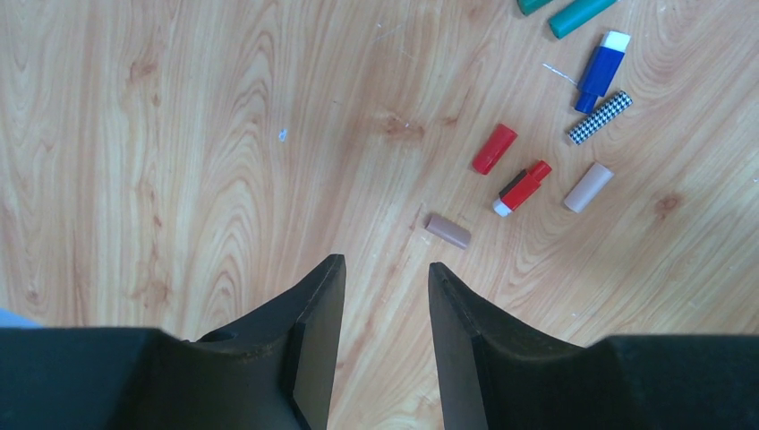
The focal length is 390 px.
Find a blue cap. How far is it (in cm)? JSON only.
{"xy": [586, 102], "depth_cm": 21.0}
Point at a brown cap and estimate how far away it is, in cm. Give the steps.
Position in the image: (441, 227)
Edges: (428, 221), (469, 241)
Apparent span = √((469 - 428)² + (241 - 221)²) = 46 px
Real span ≈ 3.0 cm
Distance from the camera = focal length × real span / apparent span = 390 × 3.0 / 46 = 25.4 cm
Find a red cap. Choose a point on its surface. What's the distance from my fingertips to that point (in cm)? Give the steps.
Where the fingertips would meet: pixel (384, 267), depth ≈ 14.9 cm
Red cap: pixel (501, 139), depth ≈ 22.9 cm
Forward = object depth - fingertip depth = 22.9 - 14.9 = 8.0 cm
Right of the fingertips ≈ 6.9 cm
Down from the fingertips ≈ -6.6 cm
Total distance = √(forward² + right² + down²) = √(8.0² + 6.9² + (-6.6)²) = 12.5 cm
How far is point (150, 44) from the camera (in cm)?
25.2
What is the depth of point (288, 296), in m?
0.10
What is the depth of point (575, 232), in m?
0.25
